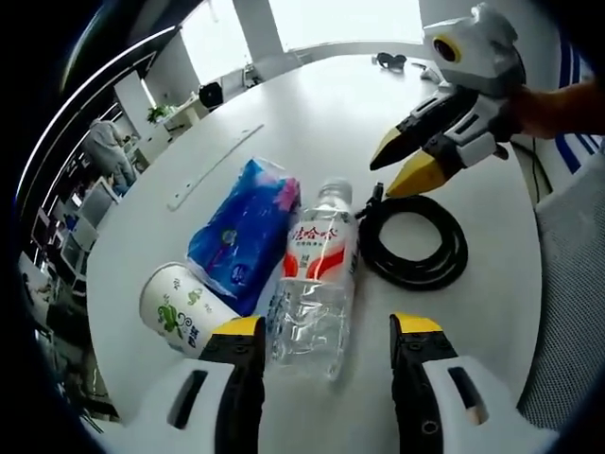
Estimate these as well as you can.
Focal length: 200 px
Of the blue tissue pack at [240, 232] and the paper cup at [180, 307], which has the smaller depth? the paper cup
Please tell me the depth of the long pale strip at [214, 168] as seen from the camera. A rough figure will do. about 36 centimeters
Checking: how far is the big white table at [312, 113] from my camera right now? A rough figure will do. about 41 centimeters
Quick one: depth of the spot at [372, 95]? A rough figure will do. about 44 centimeters
